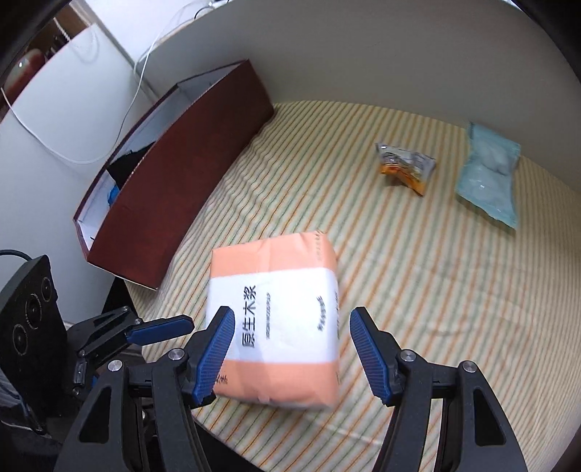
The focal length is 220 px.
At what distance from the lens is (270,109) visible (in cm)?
28.4

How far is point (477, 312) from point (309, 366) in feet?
0.423

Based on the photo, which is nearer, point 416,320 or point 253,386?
point 253,386

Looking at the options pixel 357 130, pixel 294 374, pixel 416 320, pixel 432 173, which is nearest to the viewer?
pixel 294 374

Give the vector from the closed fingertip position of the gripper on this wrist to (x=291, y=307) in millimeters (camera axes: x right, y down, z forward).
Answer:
(-1, -5, -6)

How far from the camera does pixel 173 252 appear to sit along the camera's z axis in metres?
0.238

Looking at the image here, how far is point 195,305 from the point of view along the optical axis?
197mm

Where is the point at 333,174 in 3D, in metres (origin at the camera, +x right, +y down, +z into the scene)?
(0.040, -0.075, 0.206)

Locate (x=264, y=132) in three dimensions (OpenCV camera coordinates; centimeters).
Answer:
(-3.7, -16.2, 27.4)

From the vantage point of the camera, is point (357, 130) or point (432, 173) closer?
point (432, 173)

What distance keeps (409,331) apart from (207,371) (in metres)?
0.130

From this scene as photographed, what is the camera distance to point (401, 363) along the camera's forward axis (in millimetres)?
68

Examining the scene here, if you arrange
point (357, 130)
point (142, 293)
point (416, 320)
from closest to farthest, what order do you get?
point (416, 320), point (357, 130), point (142, 293)

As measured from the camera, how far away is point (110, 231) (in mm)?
160

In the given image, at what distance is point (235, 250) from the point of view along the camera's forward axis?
15.1cm

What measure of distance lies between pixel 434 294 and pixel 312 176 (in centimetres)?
15.3

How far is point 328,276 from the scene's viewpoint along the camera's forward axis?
0.128m

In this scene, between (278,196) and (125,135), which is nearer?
(278,196)

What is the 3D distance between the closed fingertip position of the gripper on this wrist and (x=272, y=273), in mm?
27

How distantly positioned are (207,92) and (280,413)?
1.031 feet

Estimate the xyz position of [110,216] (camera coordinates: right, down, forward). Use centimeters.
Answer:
(-16.8, -3.2, 15.6)

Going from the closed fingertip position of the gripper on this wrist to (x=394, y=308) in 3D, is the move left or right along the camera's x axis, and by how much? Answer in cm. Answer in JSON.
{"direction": "right", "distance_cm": 7.2}

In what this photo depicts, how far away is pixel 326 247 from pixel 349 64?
9.07 inches

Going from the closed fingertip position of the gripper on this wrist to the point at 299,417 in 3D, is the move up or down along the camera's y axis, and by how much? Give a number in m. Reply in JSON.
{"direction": "down", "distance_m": 0.084}

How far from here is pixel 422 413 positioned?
43mm

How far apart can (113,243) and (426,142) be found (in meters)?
0.336

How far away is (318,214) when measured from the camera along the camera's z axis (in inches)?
7.58
